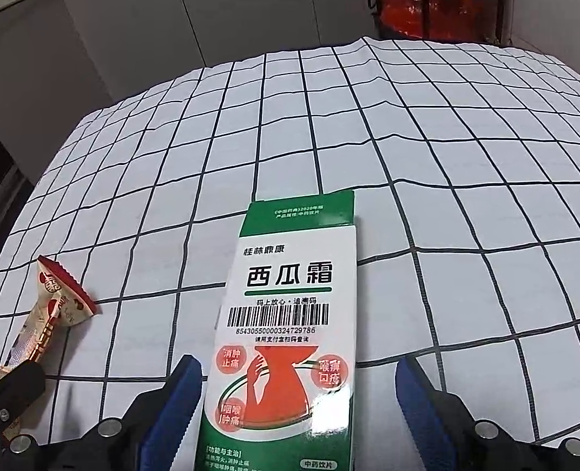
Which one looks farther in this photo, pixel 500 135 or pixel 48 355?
pixel 500 135

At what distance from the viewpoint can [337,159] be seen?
19.8 centimetres

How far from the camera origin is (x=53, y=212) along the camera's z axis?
244 millimetres

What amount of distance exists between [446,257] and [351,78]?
0.202 meters

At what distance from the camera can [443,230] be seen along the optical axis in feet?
0.494

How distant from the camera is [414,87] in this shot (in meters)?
0.251

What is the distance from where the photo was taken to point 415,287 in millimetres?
132

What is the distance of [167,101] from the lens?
12.50 inches

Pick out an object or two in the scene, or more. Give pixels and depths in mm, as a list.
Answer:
- green-white medicine box [291, 347]: 102 mm

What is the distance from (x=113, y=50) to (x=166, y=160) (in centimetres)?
90.3

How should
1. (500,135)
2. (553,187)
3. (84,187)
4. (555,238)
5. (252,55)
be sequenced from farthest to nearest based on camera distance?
1. (252,55)
2. (84,187)
3. (500,135)
4. (553,187)
5. (555,238)

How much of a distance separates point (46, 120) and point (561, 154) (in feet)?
3.140

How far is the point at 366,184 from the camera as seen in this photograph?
17.7 cm

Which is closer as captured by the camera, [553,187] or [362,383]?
[362,383]

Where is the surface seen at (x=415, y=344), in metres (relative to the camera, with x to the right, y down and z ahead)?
(0.049, 0.041, 0.117)

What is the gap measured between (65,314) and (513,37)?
80.7 centimetres

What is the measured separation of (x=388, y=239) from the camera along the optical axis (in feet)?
0.493

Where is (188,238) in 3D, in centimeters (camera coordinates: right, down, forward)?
(-5.7, 0.1, 18.2)
